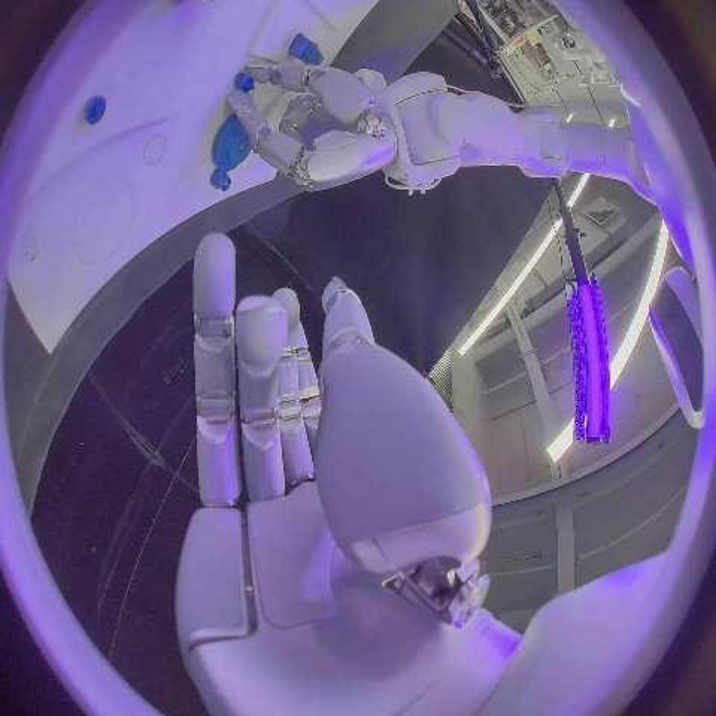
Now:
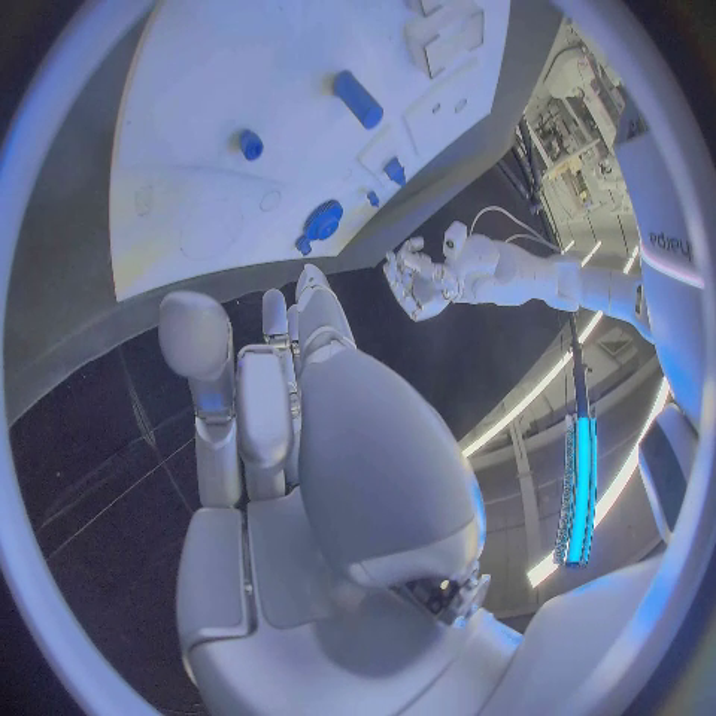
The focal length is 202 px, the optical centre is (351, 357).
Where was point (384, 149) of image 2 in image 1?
[280, 27]
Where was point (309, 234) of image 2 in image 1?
[222, 164]
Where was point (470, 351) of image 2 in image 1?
[452, 239]
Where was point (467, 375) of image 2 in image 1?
[453, 265]
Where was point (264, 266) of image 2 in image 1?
[186, 224]
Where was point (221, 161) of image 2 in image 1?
moved
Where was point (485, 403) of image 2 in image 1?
[477, 290]
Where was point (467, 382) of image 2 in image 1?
[455, 272]
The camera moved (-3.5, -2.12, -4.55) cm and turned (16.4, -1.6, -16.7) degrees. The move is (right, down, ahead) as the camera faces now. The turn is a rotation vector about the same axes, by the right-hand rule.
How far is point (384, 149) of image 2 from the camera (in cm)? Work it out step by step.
In image 1: (280, 27)
Lens distortion: too large to triangulate
Depth ≈ 19.7 cm
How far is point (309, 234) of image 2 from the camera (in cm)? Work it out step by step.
In image 1: (222, 164)
Lens distortion: too large to triangulate
Depth ≈ 25.9 cm
